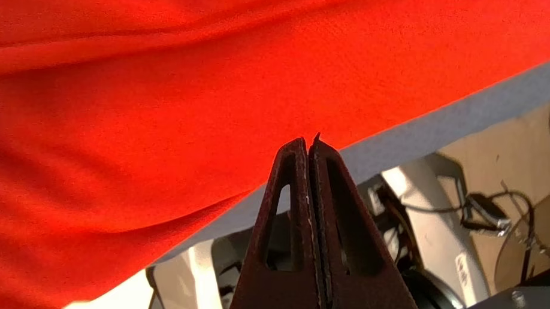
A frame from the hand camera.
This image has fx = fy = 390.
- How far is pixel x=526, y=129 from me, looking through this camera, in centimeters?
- Pixel x=526, y=129 sits about 95.1 centimeters away.
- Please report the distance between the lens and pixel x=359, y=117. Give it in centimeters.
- Roughly 18.6 centimeters from the viewpoint.
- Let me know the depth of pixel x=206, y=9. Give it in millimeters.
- I'd say 150 millimeters.
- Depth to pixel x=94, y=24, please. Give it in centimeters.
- I'd say 14.2 centimeters.
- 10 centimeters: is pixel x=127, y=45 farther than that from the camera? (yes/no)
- Yes.
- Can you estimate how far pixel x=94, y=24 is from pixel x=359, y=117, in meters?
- It's about 0.118 meters.
